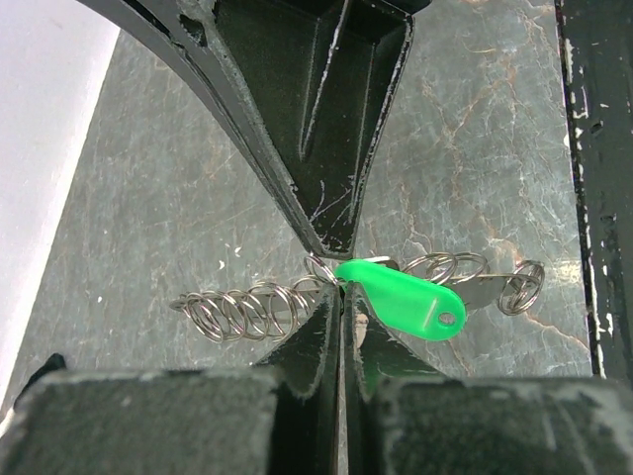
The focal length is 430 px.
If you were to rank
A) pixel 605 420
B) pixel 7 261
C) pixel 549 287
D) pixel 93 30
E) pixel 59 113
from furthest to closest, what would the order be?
pixel 93 30
pixel 59 113
pixel 7 261
pixel 549 287
pixel 605 420

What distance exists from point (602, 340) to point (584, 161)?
138 mm

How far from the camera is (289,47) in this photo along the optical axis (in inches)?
5.00

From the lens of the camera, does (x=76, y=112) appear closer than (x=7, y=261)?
No

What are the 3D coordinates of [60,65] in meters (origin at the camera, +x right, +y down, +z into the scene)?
(-0.426, -0.287, 0.744)

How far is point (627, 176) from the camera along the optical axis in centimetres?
29.9

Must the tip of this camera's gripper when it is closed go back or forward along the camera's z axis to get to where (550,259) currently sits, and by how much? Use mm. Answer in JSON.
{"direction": "forward", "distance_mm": 161}

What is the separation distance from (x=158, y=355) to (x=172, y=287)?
77mm

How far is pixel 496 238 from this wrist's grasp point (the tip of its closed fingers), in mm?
232

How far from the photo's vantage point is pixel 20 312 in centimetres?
64.9

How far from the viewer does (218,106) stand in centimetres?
13.3

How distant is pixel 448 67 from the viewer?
0.412 m

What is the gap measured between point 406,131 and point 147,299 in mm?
356

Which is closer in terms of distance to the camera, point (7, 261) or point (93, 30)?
point (7, 261)

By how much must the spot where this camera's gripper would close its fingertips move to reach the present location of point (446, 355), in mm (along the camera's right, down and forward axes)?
(92, 73, 177)

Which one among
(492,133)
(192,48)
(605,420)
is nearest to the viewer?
(605,420)

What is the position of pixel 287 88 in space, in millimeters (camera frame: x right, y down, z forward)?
(-8, -44, 128)

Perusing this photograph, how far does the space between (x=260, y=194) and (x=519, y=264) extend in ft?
0.929

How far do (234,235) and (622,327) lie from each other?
371mm

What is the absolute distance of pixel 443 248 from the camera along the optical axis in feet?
1.165

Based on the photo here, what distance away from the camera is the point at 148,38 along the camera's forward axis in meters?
0.130

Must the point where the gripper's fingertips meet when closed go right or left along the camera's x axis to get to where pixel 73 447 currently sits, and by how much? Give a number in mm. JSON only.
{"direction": "left", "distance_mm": 27}

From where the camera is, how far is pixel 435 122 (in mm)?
399

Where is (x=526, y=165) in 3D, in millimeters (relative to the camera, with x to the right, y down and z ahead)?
(175, -60, 341)

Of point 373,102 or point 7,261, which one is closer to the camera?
point 373,102

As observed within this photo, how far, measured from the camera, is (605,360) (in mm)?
271

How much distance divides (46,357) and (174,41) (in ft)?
1.958
